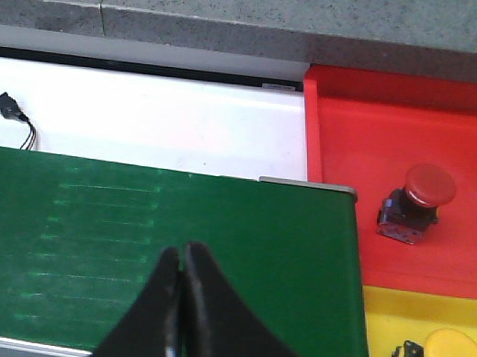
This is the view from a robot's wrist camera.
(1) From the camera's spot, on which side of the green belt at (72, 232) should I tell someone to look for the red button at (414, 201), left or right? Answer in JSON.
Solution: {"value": "right"}
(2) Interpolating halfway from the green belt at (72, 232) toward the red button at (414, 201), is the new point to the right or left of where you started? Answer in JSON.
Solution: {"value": "right"}
